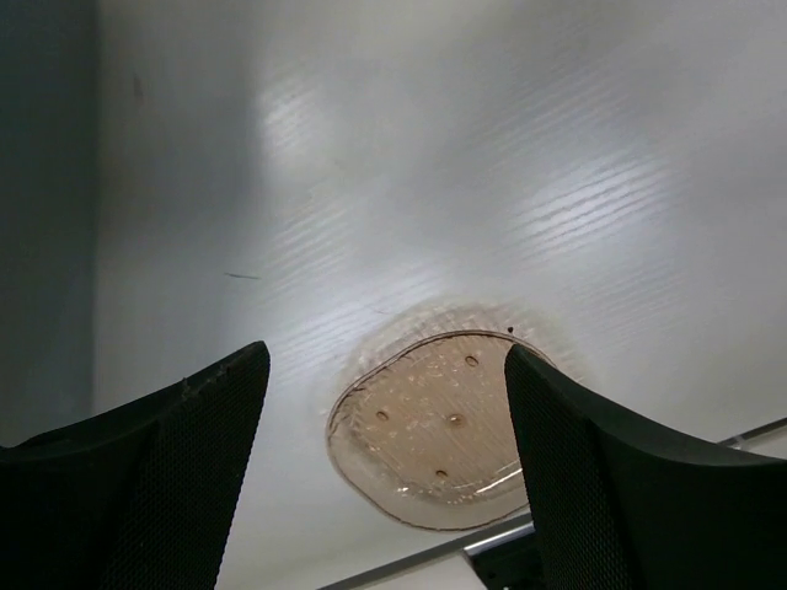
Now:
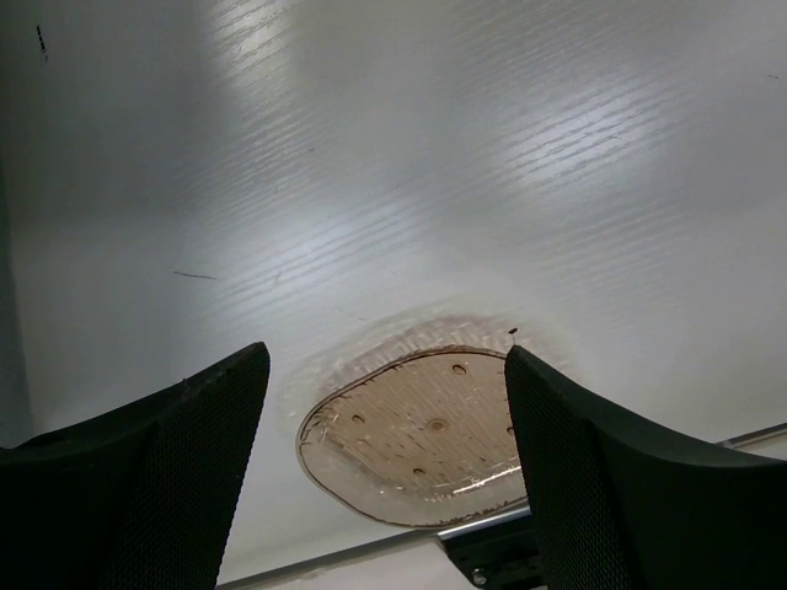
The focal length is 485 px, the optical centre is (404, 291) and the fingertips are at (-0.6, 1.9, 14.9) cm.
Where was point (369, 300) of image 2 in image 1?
[388, 295]
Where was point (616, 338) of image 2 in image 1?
[615, 326]
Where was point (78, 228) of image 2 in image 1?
[150, 238]
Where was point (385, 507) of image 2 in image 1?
[410, 509]
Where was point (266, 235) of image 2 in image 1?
[300, 238]
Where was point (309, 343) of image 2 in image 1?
[336, 339]
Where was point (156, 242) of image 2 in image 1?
[211, 247]
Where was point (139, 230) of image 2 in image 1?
[198, 237]
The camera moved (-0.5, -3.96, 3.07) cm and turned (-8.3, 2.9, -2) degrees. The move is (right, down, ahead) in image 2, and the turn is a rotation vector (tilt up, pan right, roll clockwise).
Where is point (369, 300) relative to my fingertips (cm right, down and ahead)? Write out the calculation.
Same point in image 1: (388, 295)
Lens distortion: small
With the camera's turn undone = (388, 295) rotated by (8.3, -2.9, 2) degrees = (364, 223)
Shift in y = 223 - 300 = -77 px
Pixels from centre = 223 - 291 = -68 px
Depth = (focal length * move down - pixels from centre * move ahead) / shift = (485 * (-3.96) - (-68) * 3.07) / (-77) = (-1920.6 - (-208.76)) / (-77) = -1711.84 / (-77) = 22.2 cm
Right of the camera = (x - centre x) * depth / focal length = (369 - 404) * 22.2 / 485 = -1.6 cm
Down from the camera = (y - centre y) * depth / focal length = (300 - 291) * 22.2 / 485 = 0.4 cm
From the fingertips = (right, down, depth) - fingertips = (-1.6, 0.4, 22.2) - (-0.6, 1.9, 14.9) = (-1.0, -1.5, 7.3) cm
Would closing now pinch that exact spot? no
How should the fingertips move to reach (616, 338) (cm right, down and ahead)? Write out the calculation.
Same point in image 1: (615, 326)
Lens distortion: small
With the camera's turn undone = (615, 326) rotated by (8.3, -2.9, 2) degrees = (586, 262)
Shift in y = 262 - 338 = -76 px
Pixels from centre = 262 - 291 = -29 px
Depth = (focal length * move down - pixels from centre * move ahead) / shift = (485 * (-3.96) - (-29) * 3.07) / (-76) = (-1920.6 - (-89.03)) / (-76) = -1831.57 / (-76) = 24.1 cm
Right of the camera = (x - centre x) * depth / focal length = (616 - 404) * 24.1 / 485 = 10.5 cm
Down from the camera = (y - centre y) * depth / focal length = (338 - 291) * 24.1 / 485 = 2.3 cm
From the fingertips = (right, down, depth) - fingertips = (10.5, 2.3, 24.1) - (-0.6, 1.9, 14.9) = (11.1, 0.4, 9.2) cm
Would closing now pinch that exact spot? no
